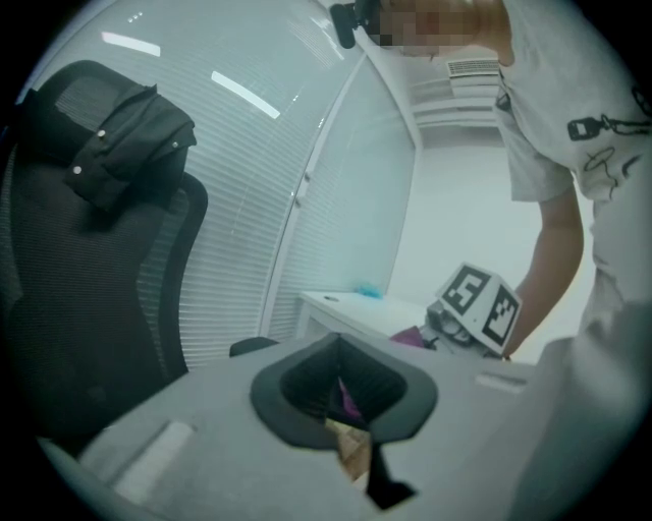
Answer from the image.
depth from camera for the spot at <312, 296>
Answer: 58.1 centimeters
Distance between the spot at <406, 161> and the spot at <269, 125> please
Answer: 134.3 centimeters
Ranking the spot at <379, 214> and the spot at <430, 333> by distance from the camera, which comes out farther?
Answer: the spot at <379, 214>
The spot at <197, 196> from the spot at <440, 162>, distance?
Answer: 220.4 centimeters
